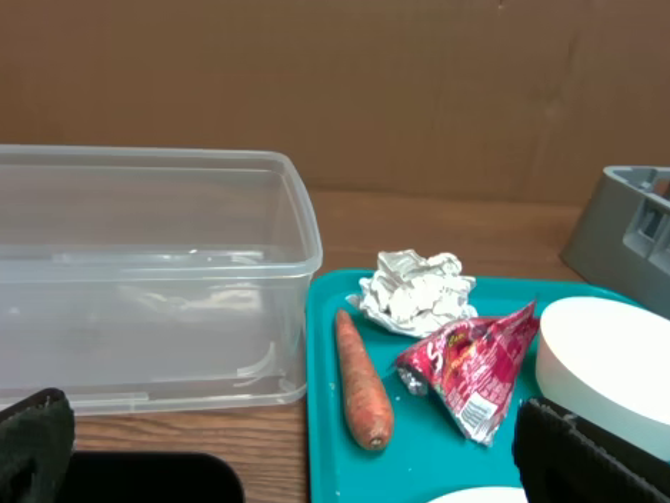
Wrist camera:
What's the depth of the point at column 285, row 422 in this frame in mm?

Roughly 293 mm

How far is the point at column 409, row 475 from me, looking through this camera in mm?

Roughly 268 mm

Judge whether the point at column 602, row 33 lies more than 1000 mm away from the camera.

No

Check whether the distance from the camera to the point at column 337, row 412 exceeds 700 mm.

No

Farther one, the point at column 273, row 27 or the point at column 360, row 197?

The point at column 360, row 197

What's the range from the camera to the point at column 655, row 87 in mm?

Roughly 598 mm

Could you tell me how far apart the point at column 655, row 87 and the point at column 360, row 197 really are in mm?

Roughly 381 mm

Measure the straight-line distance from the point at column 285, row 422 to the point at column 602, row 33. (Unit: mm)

Roughly 561 mm

